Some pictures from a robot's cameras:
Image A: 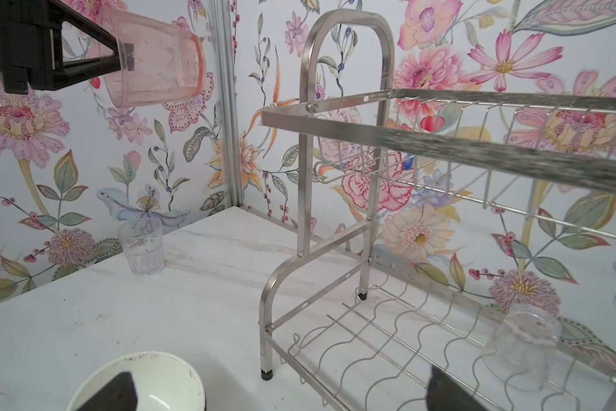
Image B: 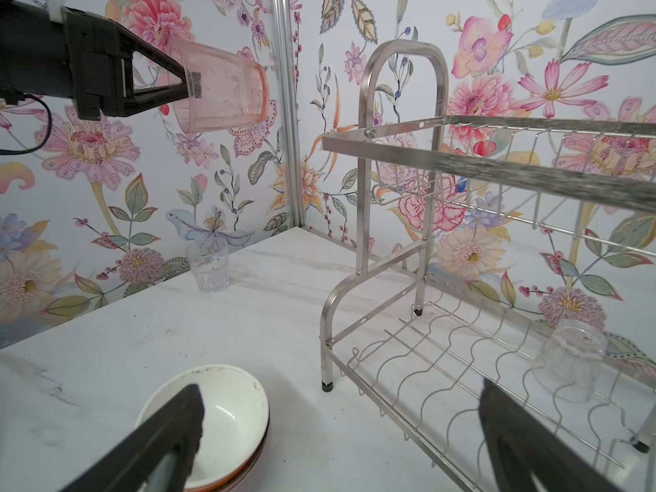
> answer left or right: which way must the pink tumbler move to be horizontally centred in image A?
right
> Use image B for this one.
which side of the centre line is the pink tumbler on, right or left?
left
